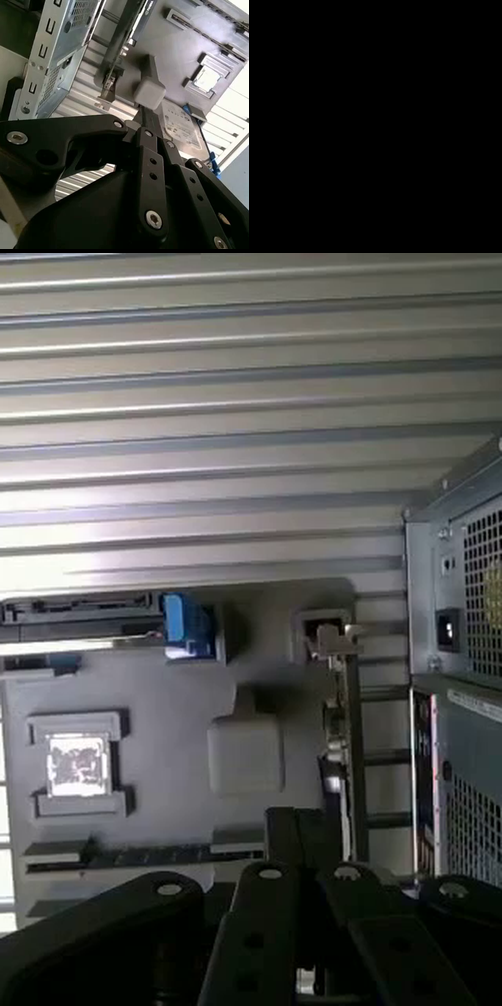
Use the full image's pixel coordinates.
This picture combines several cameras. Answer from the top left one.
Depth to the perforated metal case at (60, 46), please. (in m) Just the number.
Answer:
0.189
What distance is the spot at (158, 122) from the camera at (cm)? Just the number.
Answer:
14.9
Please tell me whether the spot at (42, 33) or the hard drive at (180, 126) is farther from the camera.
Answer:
hard drive at (180, 126)
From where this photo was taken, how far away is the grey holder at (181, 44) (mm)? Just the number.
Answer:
318
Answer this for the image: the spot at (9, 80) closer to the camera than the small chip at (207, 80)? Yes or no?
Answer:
Yes.
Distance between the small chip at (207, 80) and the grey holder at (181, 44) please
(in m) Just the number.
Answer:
0.074
